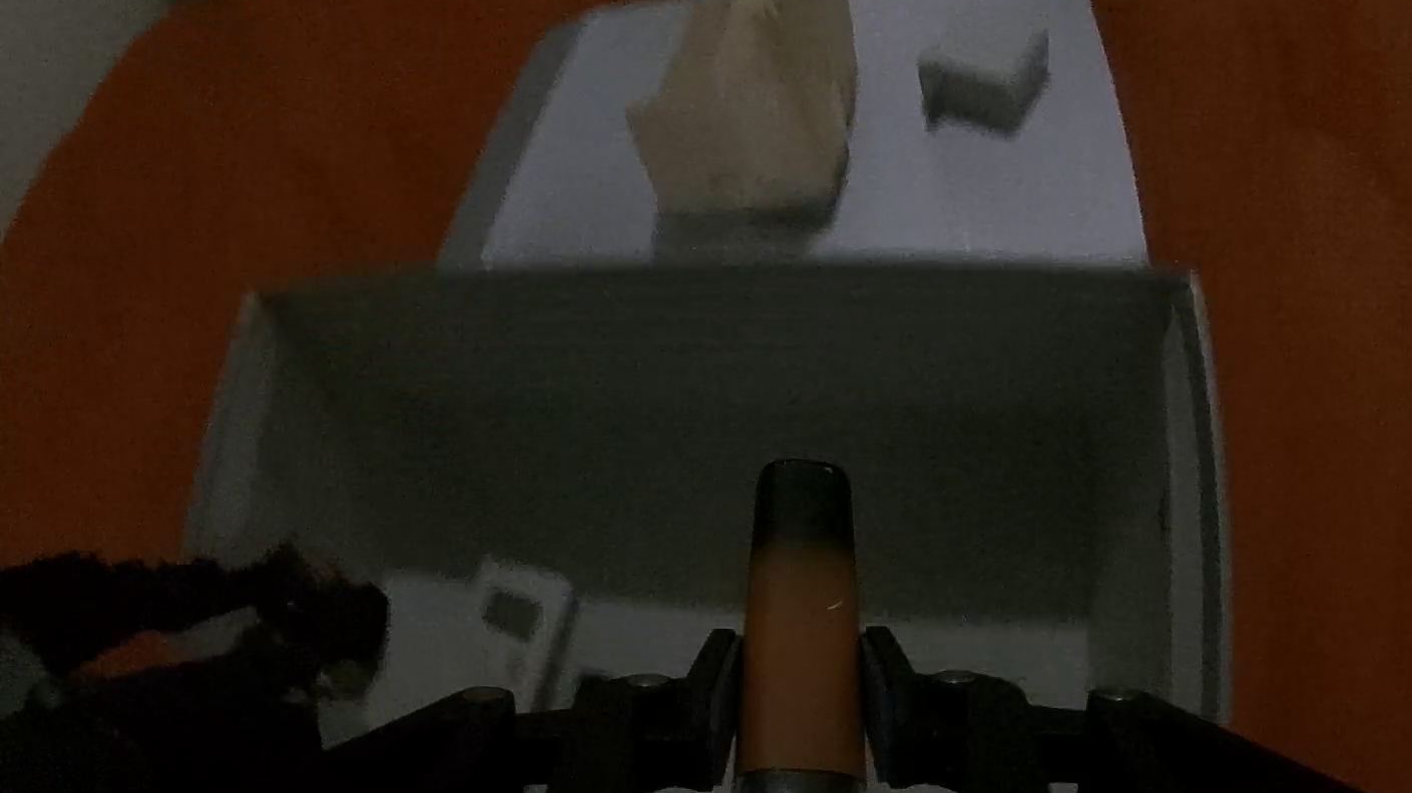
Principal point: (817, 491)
Along the camera axes (x right, y down, z forward), how far is the brown cylinder from the camera in each direction? Give signed values in centimeters. -0.2, 2.9, 11.9
